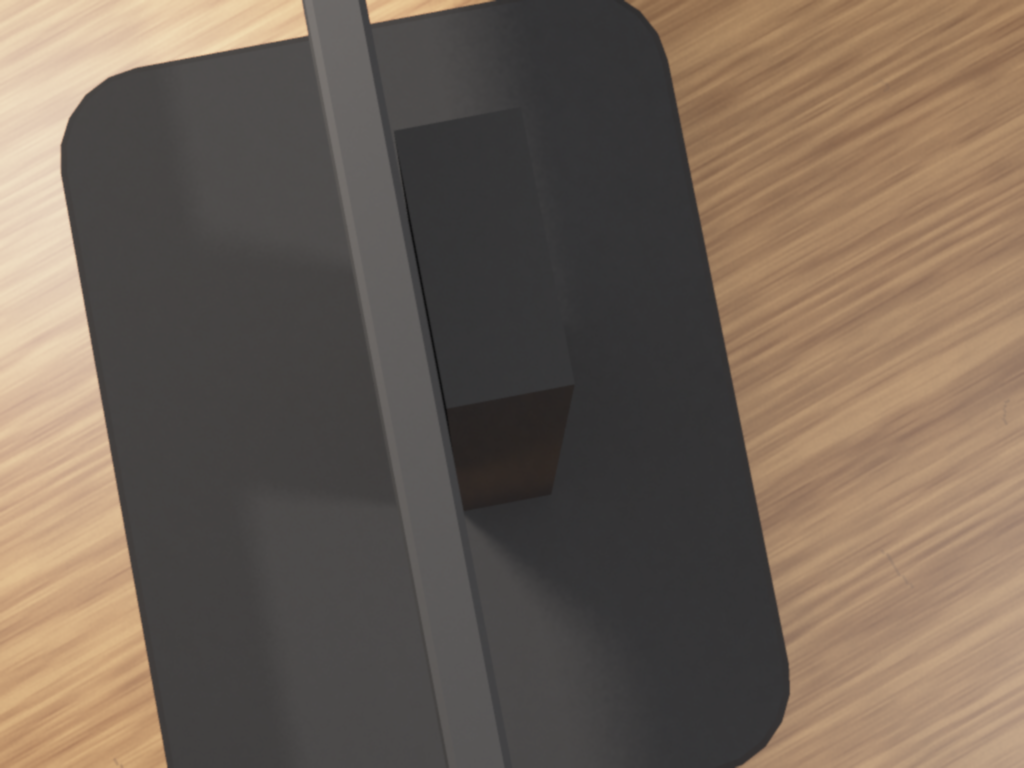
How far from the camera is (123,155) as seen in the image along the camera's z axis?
92.6 centimetres

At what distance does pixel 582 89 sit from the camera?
928mm

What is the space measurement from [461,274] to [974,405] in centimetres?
31.2

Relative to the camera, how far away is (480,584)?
913 millimetres

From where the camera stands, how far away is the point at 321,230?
92.4cm

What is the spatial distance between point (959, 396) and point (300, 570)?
187 mm

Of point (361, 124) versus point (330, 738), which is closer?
point (361, 124)

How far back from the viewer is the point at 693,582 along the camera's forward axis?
914 mm

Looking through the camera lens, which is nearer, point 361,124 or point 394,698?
point 361,124

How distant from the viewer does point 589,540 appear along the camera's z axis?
0.92 metres

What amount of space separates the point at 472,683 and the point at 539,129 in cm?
50.3

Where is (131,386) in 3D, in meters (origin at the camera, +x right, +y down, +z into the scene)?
(-0.104, 0.001, 0.919)

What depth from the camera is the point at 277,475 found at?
91.6cm

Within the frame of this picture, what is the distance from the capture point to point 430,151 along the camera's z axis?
0.65 metres

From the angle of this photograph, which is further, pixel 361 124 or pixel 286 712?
pixel 286 712

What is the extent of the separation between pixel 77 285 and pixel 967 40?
25.6 centimetres

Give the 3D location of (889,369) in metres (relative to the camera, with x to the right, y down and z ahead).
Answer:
(0.104, -0.004, 0.930)

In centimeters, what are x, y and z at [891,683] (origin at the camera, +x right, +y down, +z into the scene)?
(10.3, 8.2, 92.1)

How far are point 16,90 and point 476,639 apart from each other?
1.742ft

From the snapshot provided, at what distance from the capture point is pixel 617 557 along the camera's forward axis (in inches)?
35.99

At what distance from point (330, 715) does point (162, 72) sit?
182 mm
